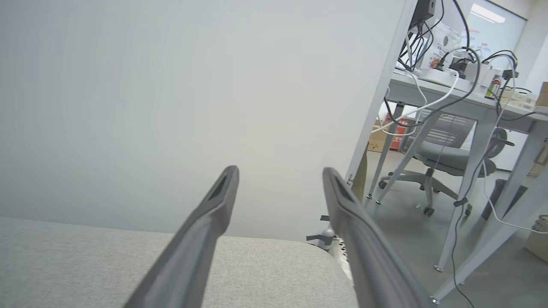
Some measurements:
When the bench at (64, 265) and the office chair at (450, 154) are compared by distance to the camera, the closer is the bench.
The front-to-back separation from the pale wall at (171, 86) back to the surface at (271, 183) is 130 millimeters.
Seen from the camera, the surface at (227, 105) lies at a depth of 532 millimeters.
